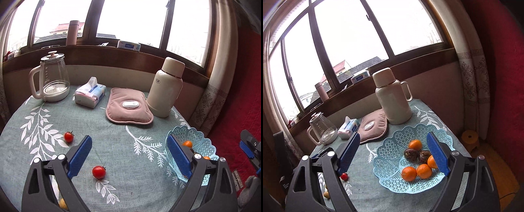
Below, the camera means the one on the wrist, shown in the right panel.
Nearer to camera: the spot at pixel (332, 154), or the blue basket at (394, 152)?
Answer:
Of the spot at pixel (332, 154) and the blue basket at (394, 152), the camera is closer to the spot at pixel (332, 154).
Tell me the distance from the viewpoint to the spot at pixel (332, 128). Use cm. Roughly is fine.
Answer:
From the lens, the spot at pixel (332, 128) is about 57 cm away.
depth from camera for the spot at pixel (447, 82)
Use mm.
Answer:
Looking through the camera, the spot at pixel (447, 82) is about 711 mm away.
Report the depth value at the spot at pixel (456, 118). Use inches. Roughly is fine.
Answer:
The distance from the camera to the spot at pixel (456, 118) is 33 in.
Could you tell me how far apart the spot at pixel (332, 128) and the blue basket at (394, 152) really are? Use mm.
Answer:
Measured point to point, the spot at pixel (332, 128) and the blue basket at (394, 152) are 485 mm apart.
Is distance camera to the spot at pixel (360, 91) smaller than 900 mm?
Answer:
yes
